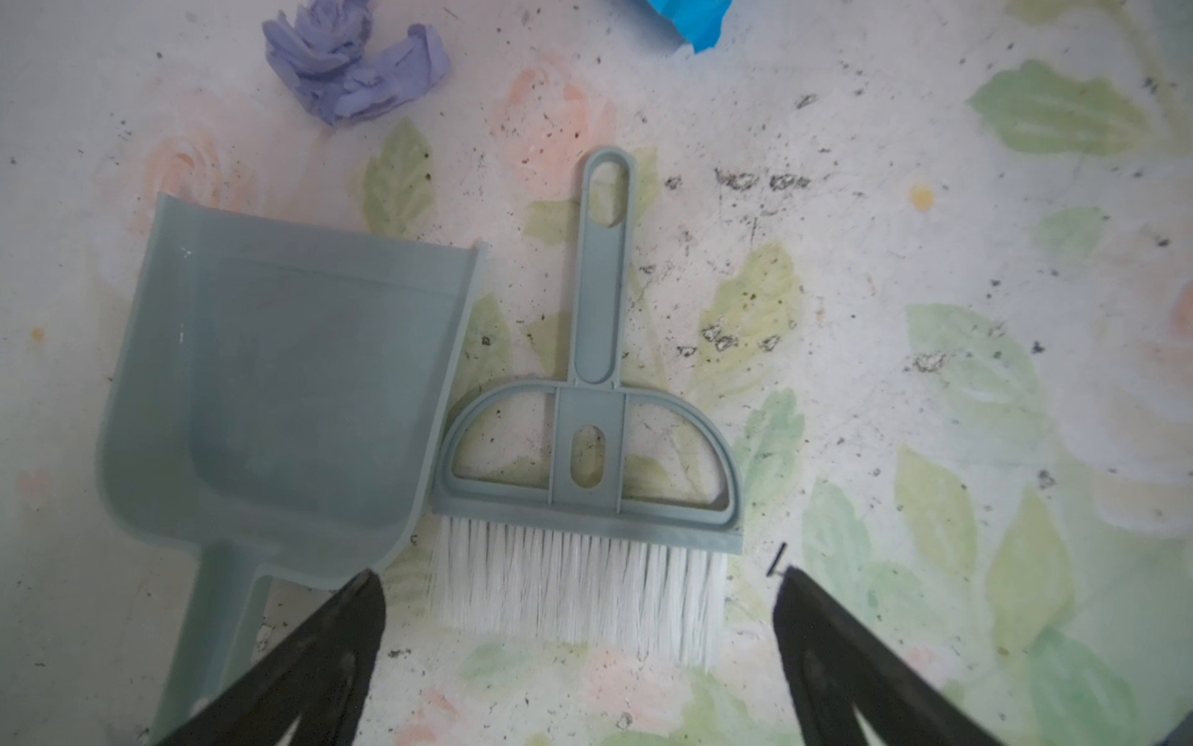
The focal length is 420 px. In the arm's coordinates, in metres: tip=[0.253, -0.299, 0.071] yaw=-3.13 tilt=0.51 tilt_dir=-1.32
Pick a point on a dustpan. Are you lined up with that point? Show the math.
Dustpan: pixel (296, 330)
Where the gripper would land: (597, 515)
Offset right in the picture ≈ -0.117 m
Offset up in the picture ≈ 0.063 m
Picture right, in the arm's axes = (cos(yaw), sin(yaw)) = (cos(-3.13), sin(-3.13)) = (-1.000, -0.012)
Picture up, in the arm's axes = (-sin(yaw), cos(yaw)) = (0.012, -1.000)
Move = offset right × picture right + offset up × picture up = -0.117 × (-1.000, -0.012) + 0.063 × (0.012, -1.000) = (0.118, -0.062) m
Goal = tip + move = (0.253, -0.299) + (0.118, -0.062) = (0.371, -0.361) m
Distance to move = √(0.118² + (-0.062)²) = 0.133 m
Lined up (within 0.02 m)? 0.133 ≥ 0.02, so no
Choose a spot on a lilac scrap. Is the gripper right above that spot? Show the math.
Lilac scrap: pixel (345, 86)
Where the gripper would land: (597, 515)
Offset right in the picture ≈ -0.083 m
Offset up in the picture ≈ 0.139 m
Picture right, in the arm's axes = (cos(yaw), sin(yaw)) = (cos(-3.13), sin(-3.13)) = (-1.000, -0.012)
Picture up, in the arm's axes = (-sin(yaw), cos(yaw)) = (0.012, -1.000)
Move = offset right × picture right + offset up × picture up = -0.083 × (-1.000, -0.012) + 0.139 × (0.012, -1.000) = (0.085, -0.138) m
Goal = tip + move = (0.253, -0.299) + (0.085, -0.138) = (0.338, -0.437) m
Distance to move = √(0.085² + (-0.138)²) = 0.162 m
Lined up (within 0.02 m)? 0.162 ≥ 0.02, so no
